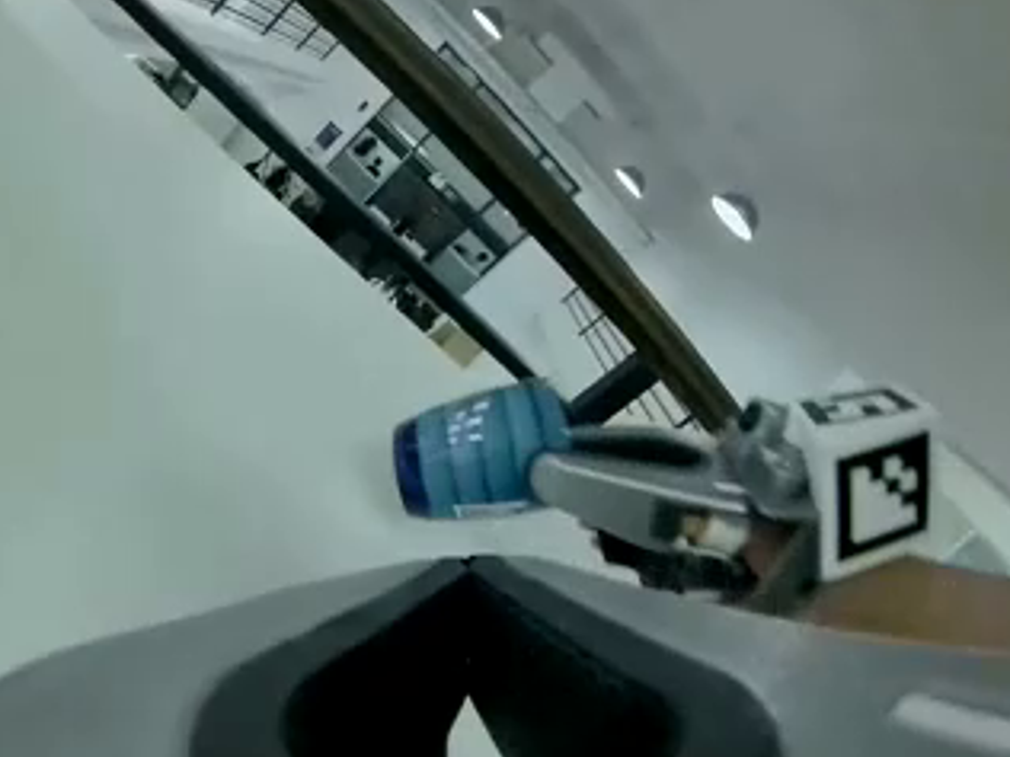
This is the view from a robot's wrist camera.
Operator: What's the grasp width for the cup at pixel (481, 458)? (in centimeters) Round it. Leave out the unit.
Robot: 7
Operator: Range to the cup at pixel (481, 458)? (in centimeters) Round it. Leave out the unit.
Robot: 26
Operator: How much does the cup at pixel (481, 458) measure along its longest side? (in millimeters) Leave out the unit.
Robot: 105
